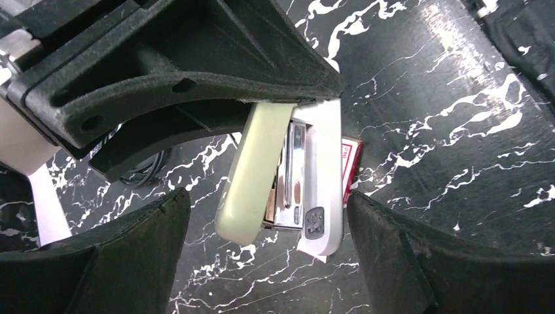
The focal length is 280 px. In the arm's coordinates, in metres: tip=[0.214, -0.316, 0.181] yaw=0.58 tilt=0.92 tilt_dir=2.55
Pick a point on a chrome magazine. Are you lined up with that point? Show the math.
Chrome magazine: at (296, 176)
Where the gripper would land if lowered vertically: (267, 193)
Error right in the picture: about 0.019 m
Error up in the picture: about 0.010 m
Picture right, in the arm's axes = (cos(yaw), sin(yaw)) = (cos(0.58), sin(0.58)) = (0.836, 0.548)
Picture up, in the arm's axes = (-sin(yaw), cos(yaw)) = (-0.548, 0.836)
Move = error right * picture right + error up * picture up = 0.019 * (0.836, 0.548) + 0.010 * (-0.548, 0.836) = (0.010, 0.019) m
New position = tip + move = (0.214, -0.316) + (0.010, 0.019) = (0.224, -0.297) m
Length of the move = sqrt(0.010^2 + 0.019^2) = 0.021 m
Lined up (within 0.02 m)? 0.021 >= 0.02, so no
